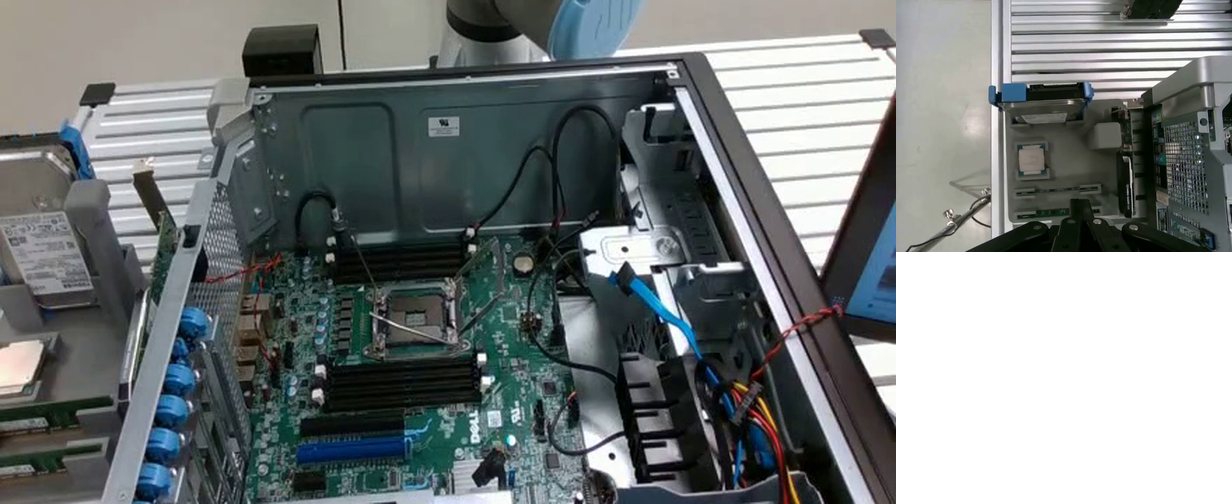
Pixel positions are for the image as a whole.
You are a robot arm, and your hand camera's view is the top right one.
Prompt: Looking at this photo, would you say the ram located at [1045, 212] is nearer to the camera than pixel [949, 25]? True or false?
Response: True.

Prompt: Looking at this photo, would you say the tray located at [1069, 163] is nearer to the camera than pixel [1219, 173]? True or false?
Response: False.

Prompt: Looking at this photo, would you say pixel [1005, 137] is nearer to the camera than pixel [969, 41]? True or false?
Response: True.

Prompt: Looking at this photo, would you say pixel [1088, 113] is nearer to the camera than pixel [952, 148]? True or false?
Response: True.

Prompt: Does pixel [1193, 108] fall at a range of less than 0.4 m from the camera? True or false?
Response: True.

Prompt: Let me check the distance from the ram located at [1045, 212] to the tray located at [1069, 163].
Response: 0.092 m.

